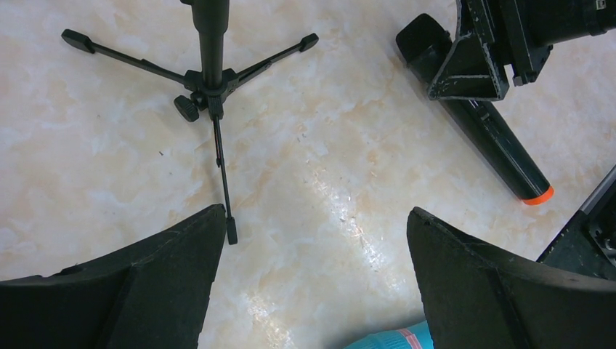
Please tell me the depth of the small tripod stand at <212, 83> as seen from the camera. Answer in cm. It's 23.1 cm away.
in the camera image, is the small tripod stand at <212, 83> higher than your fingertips Yes.
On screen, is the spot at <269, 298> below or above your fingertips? The spot at <269, 298> appears below the fingertips in the 2D image.
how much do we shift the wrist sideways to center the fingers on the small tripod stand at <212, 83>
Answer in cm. Probably 7.5 cm to the left.
